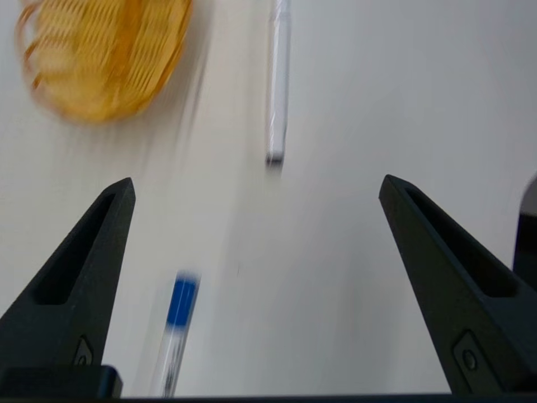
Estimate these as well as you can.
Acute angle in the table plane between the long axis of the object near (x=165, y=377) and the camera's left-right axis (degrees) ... 77
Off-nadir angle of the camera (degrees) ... 6
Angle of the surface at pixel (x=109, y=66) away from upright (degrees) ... 76
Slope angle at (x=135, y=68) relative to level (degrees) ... 9
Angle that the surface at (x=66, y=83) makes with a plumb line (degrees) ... 31
